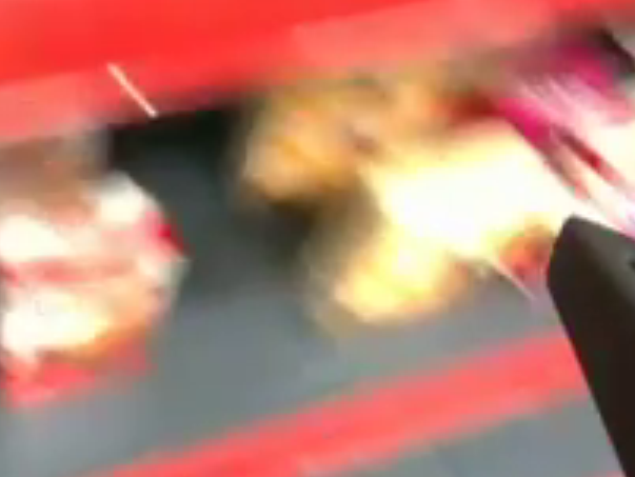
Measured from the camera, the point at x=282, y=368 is 67 cm away.
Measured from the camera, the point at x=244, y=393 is 65 cm away.
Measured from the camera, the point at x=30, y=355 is 56 cm away.
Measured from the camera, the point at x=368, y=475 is 102 cm away.
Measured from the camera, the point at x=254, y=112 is 67 cm away.
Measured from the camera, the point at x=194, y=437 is 63 cm away.
